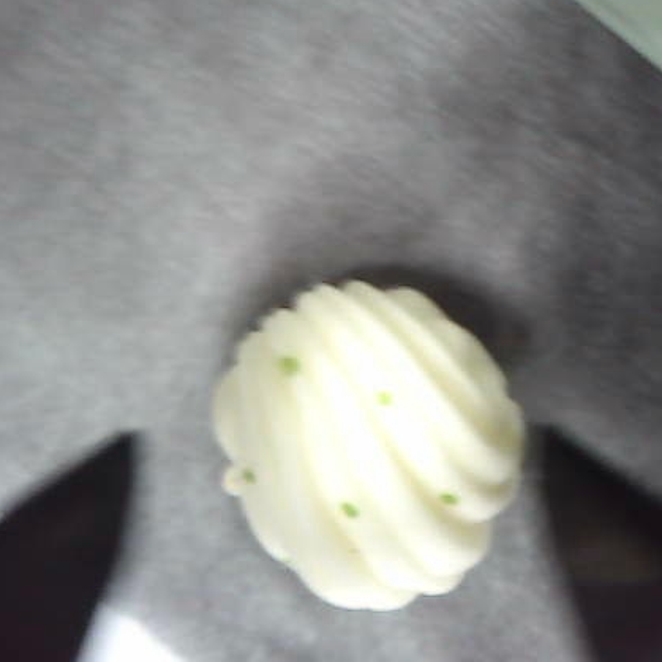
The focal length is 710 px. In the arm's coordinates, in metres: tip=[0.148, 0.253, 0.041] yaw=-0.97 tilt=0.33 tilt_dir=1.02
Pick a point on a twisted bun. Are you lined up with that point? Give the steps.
Twisted bun: pixel (367, 441)
Going straight down, the gripper lands at: (340, 451)
Error right in the image ≈ 0.004 m
Error up in the image ≈ 0.004 m
Image right, in the arm's axes = (cos(yaw), sin(yaw)) = (cos(-0.97), sin(-0.97)) = (0.565, -0.825)
Image up, in the arm's axes = (-sin(yaw), cos(yaw)) = (0.825, 0.565)
Move = error right × image right + error up × image up = 0.004 × (0.565, -0.825) + 0.004 × (0.825, 0.565) = (0.006, -0.001) m
Goal = tip + move = (0.148, 0.253) + (0.006, -0.001) = (0.154, 0.252) m
Length of the move = √(0.006² + (-0.001)²) = 0.006 m
Lined up (within 0.02 m)? 0.006 < 0.02, so yes
